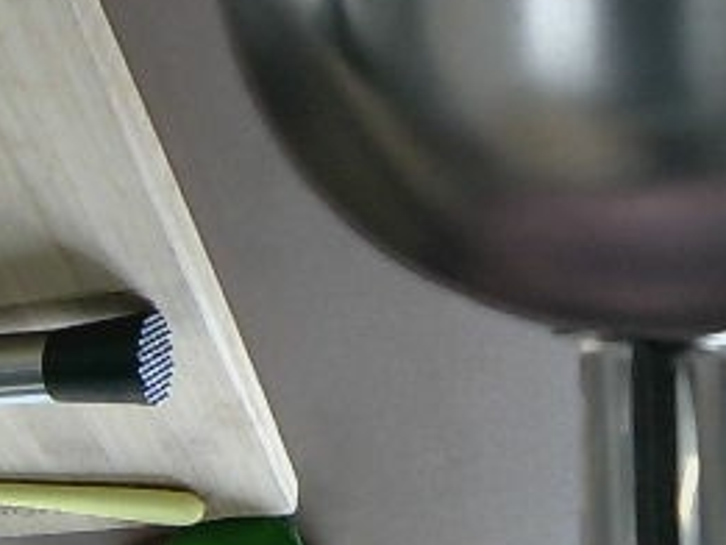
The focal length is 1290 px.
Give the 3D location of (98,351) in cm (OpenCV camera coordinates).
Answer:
(-8.7, 2.6, 45.0)

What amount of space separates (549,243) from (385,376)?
1.369ft

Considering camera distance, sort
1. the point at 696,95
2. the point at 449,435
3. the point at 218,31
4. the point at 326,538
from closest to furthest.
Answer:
the point at 696,95
the point at 218,31
the point at 449,435
the point at 326,538

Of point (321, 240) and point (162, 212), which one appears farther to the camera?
point (321, 240)

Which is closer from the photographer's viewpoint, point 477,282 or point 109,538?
point 477,282

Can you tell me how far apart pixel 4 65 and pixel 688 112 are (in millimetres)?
305

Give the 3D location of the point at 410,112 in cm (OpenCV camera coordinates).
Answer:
(0.4, -1.3, 10.7)

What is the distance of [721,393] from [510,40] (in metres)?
0.035

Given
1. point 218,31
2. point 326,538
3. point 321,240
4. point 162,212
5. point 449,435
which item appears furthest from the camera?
point 326,538

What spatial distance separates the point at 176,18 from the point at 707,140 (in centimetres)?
29.5

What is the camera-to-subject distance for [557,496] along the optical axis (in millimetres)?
596

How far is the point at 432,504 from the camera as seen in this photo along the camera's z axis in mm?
602

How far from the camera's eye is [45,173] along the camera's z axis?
410 millimetres

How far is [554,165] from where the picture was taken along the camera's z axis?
0.337 ft

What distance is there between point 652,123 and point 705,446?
28mm

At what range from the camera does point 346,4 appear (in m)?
0.108

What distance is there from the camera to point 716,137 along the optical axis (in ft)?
0.328

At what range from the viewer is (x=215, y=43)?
0.384m

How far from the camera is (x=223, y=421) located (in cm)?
51.9

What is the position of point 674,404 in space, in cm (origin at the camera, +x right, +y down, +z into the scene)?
(2.6, 1.1, 10.6)

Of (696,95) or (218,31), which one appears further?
(218,31)

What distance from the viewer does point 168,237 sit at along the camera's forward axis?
1.418ft

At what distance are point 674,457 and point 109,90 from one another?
0.984 feet
